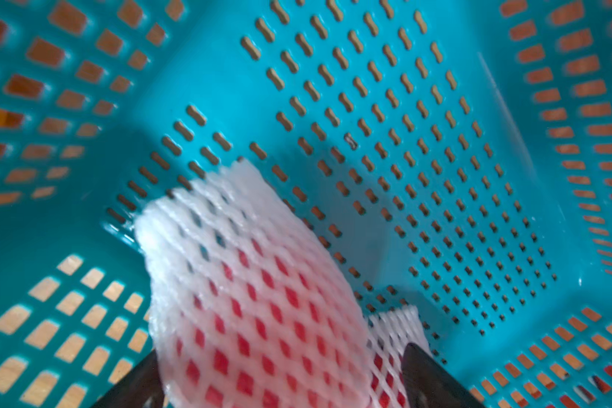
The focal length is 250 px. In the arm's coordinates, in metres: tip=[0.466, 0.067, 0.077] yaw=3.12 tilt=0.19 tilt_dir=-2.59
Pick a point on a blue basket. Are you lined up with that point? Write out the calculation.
Blue basket: pixel (363, 58)
Spot straight below the gripper: (273, 270)
Gap right in the image: about 0.044 m
Gap up in the image: about 0.104 m
Image right, in the arm's axes = (cos(yaw), sin(yaw)) = (cos(3.12), sin(3.12)) = (-1.000, 0.022)
Image up, in the arm's axes = (-sin(yaw), cos(yaw)) = (-0.022, -1.000)
Move = gap right * image right + gap up * image up = 0.044 * (-1.000, 0.022) + 0.104 * (-0.022, -1.000) = (-0.046, -0.103) m
Target = tip + move = (0.466, 0.067) + (-0.046, -0.103) = (0.420, -0.036) m
Distance to move = sqrt((-0.046)^2 + (-0.103)^2) = 0.113 m
Lined up (within 0.02 m)? 0.113 >= 0.02, so no
